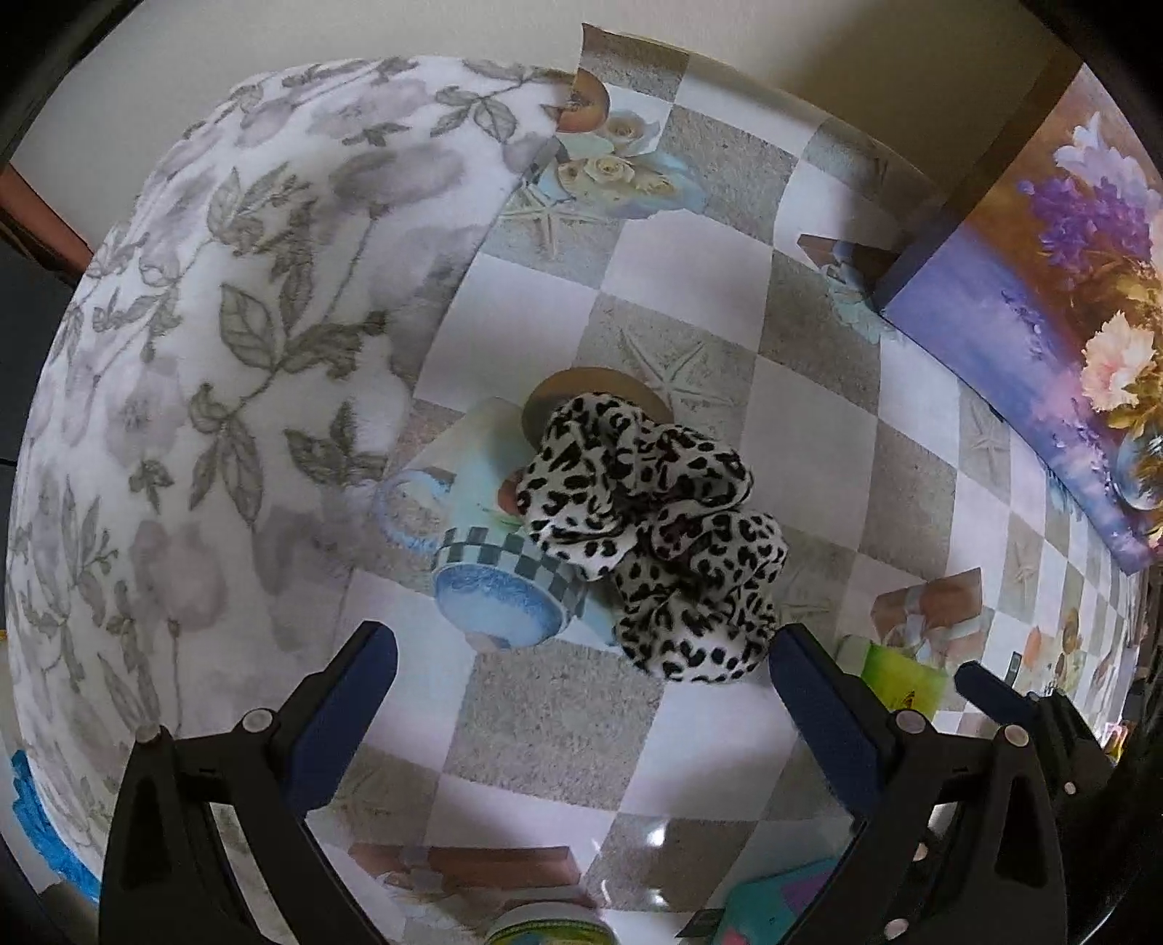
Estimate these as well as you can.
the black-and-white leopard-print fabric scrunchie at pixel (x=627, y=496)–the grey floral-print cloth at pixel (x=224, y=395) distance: 16.5 centimeters
